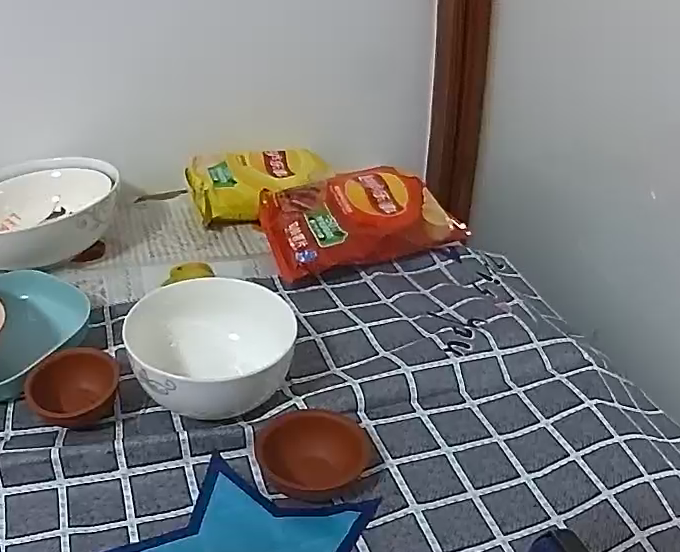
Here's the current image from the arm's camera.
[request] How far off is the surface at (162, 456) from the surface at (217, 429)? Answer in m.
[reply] ~0.041 m
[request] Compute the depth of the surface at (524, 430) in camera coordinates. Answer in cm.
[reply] ~42.7 cm
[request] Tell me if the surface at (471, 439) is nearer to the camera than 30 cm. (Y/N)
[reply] N
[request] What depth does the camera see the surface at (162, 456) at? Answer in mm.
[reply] ~374 mm
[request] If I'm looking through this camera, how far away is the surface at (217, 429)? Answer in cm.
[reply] ~38.9 cm
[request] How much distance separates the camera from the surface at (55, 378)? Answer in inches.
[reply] ~16.4 in
